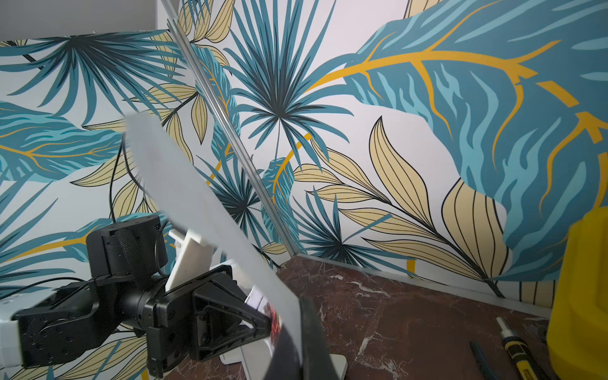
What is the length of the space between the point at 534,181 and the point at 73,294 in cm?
60.6

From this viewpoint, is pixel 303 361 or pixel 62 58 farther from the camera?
pixel 62 58

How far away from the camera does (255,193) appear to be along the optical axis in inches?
34.97

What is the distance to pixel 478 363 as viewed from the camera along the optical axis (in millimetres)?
290

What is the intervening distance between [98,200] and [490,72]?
35.95 inches

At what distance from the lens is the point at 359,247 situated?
60.9 cm

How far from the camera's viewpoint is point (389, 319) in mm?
423

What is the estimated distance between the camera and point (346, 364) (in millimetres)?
383

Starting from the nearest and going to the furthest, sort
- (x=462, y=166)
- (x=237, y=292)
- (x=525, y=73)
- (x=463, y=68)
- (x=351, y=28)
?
(x=237, y=292) < (x=525, y=73) < (x=463, y=68) < (x=462, y=166) < (x=351, y=28)

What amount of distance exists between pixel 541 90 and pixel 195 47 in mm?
917

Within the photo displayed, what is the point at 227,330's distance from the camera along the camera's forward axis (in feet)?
0.72

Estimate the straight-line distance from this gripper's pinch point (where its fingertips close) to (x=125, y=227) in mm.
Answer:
236

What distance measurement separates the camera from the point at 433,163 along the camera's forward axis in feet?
1.22

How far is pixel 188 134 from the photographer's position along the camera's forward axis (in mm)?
771

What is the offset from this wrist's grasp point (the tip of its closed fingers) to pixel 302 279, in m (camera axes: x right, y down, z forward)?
(0.012, 0.230, 0.600)

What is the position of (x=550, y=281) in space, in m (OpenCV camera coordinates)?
(0.376, 0.132, 0.319)

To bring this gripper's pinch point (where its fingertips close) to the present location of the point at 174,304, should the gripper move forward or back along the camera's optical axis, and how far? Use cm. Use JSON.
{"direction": "forward", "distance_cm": 9.9}

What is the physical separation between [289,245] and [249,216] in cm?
20.8

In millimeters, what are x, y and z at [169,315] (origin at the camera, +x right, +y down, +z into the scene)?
(-117, 108, 193)

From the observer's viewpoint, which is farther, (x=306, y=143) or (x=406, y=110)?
(x=306, y=143)

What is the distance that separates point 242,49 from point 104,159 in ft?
1.67

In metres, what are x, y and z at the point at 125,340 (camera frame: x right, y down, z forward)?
(-0.502, 0.415, 0.617)

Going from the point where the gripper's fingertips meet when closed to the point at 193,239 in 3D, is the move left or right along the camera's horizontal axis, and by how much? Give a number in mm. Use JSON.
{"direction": "left", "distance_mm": 108}

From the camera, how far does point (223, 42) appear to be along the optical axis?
653 millimetres

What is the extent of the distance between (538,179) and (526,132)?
0.207ft

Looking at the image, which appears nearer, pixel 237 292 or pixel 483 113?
pixel 237 292

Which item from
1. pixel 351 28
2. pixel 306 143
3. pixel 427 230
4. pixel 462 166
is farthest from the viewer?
pixel 306 143
